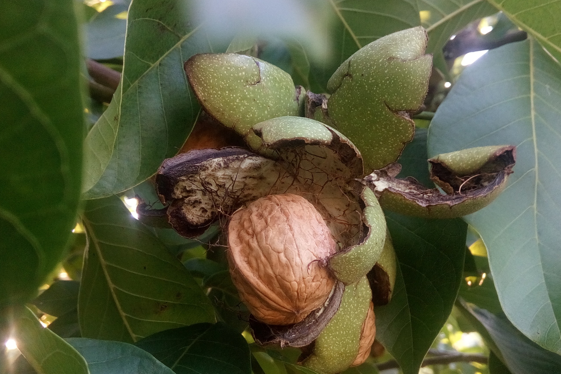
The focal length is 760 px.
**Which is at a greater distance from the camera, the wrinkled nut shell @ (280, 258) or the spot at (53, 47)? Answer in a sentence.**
Comparing the wrinkled nut shell @ (280, 258) with the spot at (53, 47), the object at greater depth is the wrinkled nut shell @ (280, 258).

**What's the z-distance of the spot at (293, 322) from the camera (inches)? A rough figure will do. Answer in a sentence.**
The camera is separated from the spot at (293, 322) by 9 inches.

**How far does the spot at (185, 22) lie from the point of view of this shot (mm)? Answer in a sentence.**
The z-distance from the camera to the spot at (185, 22) is 259 millimeters.

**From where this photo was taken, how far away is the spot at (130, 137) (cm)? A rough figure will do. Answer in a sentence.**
The spot at (130, 137) sits 25 centimeters from the camera.

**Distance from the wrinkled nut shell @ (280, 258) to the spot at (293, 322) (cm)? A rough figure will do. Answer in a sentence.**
The 3D distance between the spot at (293, 322) and the wrinkled nut shell @ (280, 258) comes to 2 centimeters.

